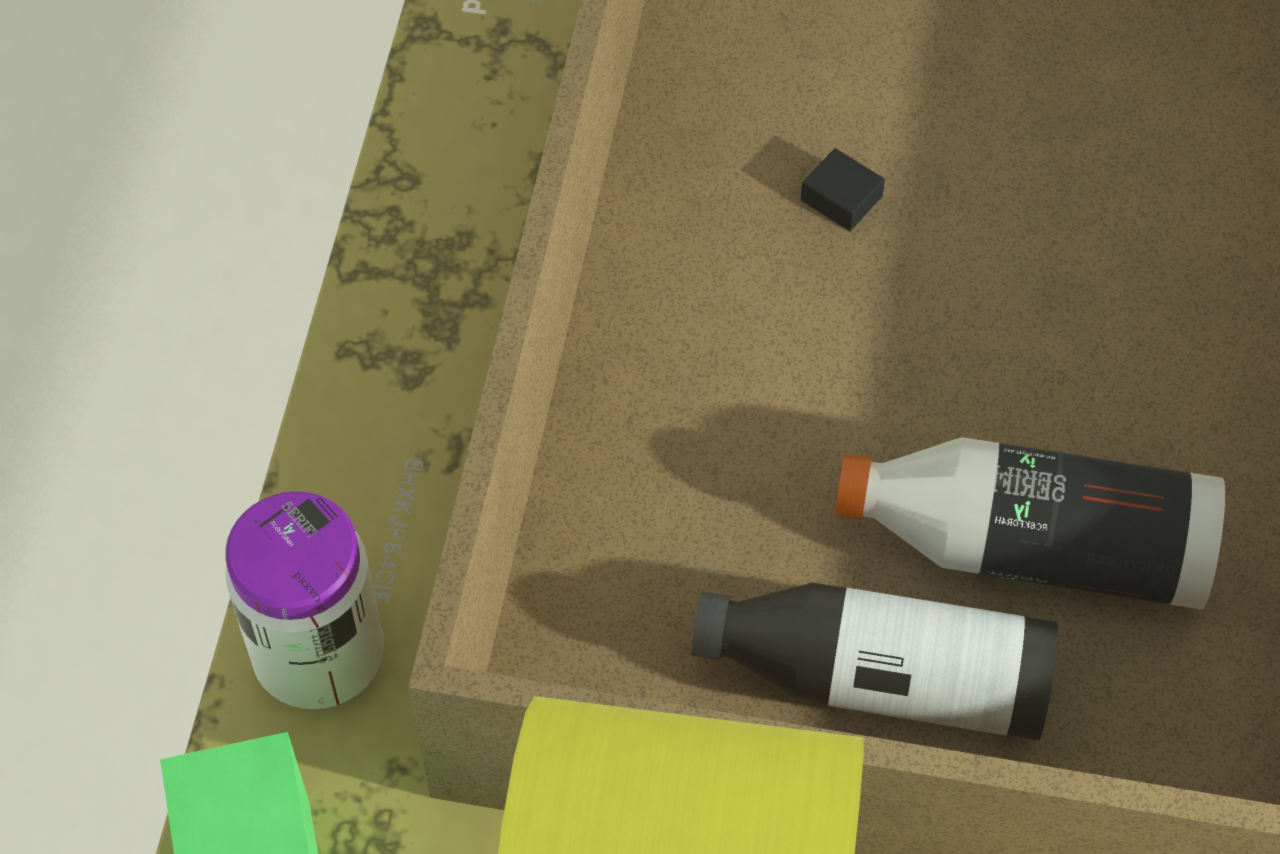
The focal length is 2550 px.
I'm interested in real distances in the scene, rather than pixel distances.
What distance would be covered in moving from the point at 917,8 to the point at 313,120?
2.972ft

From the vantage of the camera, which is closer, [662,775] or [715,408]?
[662,775]

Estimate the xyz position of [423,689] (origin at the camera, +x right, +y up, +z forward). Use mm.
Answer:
(-89, -108, 1050)

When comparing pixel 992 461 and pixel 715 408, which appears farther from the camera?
pixel 715 408

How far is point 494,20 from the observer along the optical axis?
1.382 m

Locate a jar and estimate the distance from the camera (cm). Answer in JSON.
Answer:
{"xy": [304, 599], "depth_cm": 108.6}

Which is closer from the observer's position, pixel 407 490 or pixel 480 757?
pixel 480 757

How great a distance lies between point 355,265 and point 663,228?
15.9cm

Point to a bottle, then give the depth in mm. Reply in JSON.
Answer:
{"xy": [889, 655], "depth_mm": 1129}

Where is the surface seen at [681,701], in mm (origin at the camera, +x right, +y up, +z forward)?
(19, -127, 1175)

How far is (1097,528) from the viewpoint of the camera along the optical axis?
1.155 metres

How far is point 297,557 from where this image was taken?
109.6cm

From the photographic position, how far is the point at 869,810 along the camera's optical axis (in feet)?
3.521

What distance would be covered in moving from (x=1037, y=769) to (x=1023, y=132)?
42.7 centimetres

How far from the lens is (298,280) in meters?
2.095

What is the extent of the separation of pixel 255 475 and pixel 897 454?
2.867ft

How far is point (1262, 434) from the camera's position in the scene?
1.245 meters

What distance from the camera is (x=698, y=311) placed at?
1.283 metres

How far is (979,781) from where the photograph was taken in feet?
3.376
